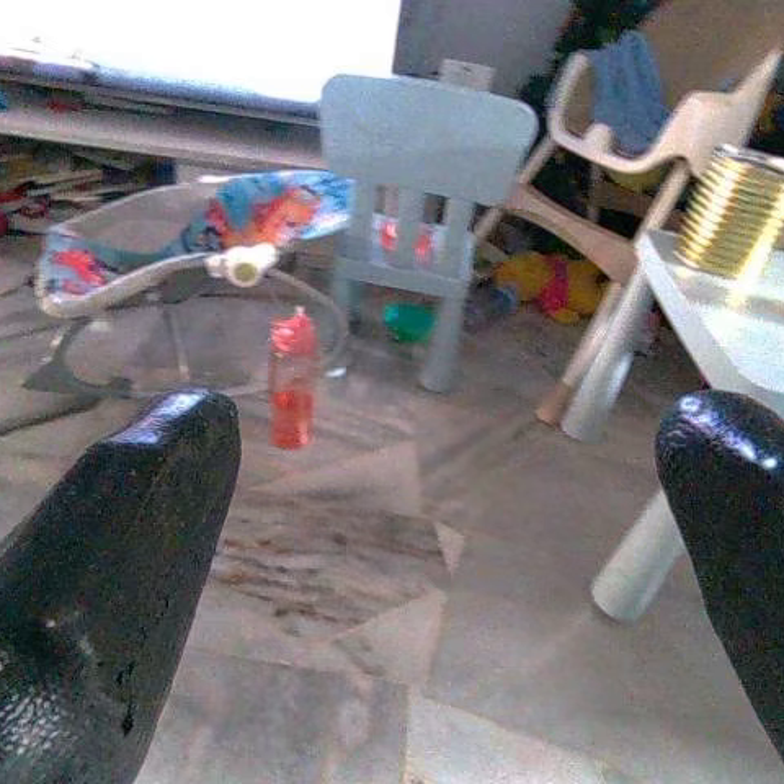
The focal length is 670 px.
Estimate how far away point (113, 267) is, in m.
1.379
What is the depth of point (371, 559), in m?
1.064
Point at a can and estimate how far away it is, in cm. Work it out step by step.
Pixel: (737, 211)
Edges: (695, 191), (779, 239)
Size in pixels = √((779 − 695)² + (239 − 191)²) = 97 px
Actual size ≈ 14.7 cm
Distance from the camera = focal length × actual size ÷ size in pixels = 670 × 14.7 ÷ 97 = 101.5 cm
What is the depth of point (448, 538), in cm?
112.3
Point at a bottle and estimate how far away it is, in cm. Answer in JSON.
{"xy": [293, 381], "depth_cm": 116.7}
